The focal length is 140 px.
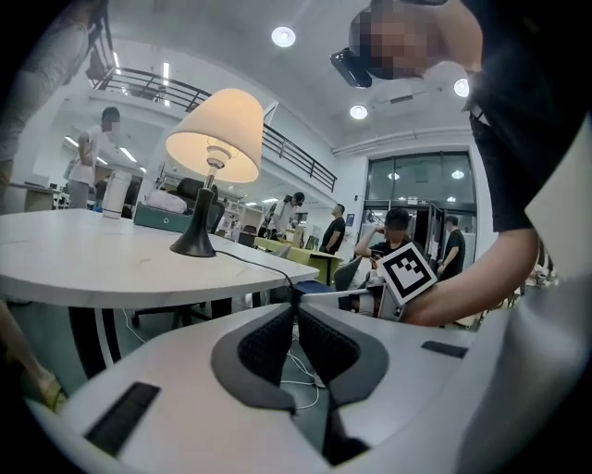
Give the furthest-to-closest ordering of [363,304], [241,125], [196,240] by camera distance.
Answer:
1. [196,240]
2. [241,125]
3. [363,304]

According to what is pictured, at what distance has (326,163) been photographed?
15.350 feet

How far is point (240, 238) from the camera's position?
10.374 ft

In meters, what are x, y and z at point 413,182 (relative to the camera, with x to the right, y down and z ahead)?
(3.521, -1.559, 3.235)

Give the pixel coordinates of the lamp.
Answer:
(214, 139)

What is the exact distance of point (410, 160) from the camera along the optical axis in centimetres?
332.3

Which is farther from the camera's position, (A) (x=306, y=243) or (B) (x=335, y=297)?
(A) (x=306, y=243)

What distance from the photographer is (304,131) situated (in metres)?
3.962

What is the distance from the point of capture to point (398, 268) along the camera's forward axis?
0.504 feet

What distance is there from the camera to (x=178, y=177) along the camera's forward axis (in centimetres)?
229.4

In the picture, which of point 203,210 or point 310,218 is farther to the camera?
point 310,218

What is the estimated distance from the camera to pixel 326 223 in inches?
191.14

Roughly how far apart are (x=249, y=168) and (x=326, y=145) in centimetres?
551.5

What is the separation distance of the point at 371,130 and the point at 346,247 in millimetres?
4109

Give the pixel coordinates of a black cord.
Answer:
(265, 267)

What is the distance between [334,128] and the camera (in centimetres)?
421.9

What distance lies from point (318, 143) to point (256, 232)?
377.8 centimetres

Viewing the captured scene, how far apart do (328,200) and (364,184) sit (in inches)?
52.92

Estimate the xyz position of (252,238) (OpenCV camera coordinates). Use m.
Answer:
(-1.036, 0.073, 3.272)
